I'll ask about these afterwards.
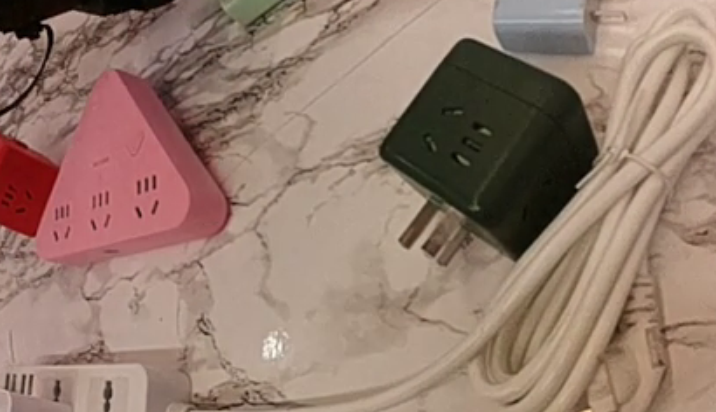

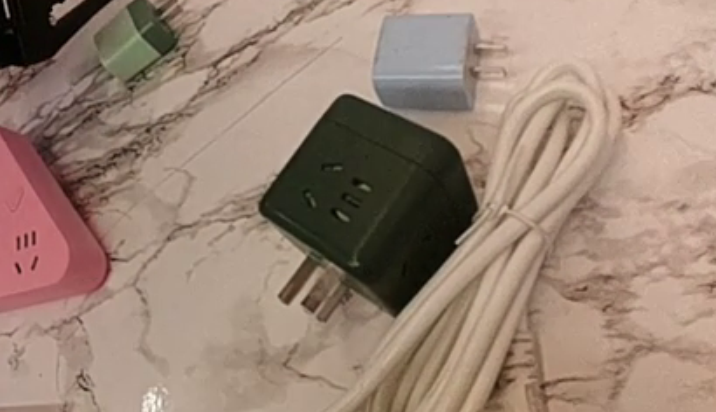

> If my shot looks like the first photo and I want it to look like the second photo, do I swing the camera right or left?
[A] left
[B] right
[B] right
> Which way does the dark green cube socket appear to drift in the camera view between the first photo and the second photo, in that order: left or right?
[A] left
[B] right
[A] left
